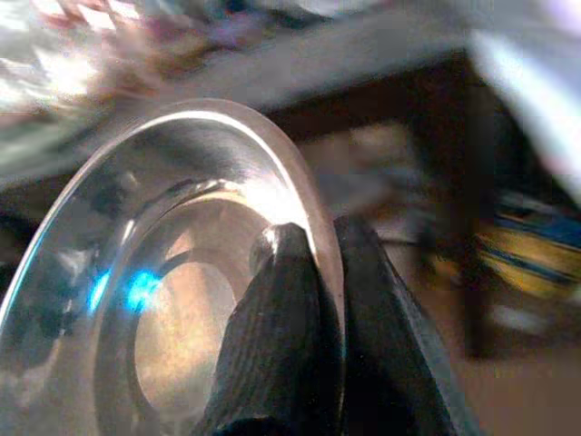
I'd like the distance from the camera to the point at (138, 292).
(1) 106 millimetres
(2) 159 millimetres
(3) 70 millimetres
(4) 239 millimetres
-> 2
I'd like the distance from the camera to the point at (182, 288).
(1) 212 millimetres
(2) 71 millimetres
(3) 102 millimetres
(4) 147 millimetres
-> 4
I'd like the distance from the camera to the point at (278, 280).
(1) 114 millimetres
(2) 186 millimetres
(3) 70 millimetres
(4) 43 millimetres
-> 3
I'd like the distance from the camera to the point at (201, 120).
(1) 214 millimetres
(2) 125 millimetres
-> 2
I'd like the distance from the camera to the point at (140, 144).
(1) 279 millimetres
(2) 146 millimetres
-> 2
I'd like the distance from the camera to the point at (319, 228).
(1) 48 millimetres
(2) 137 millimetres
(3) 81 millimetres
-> 3
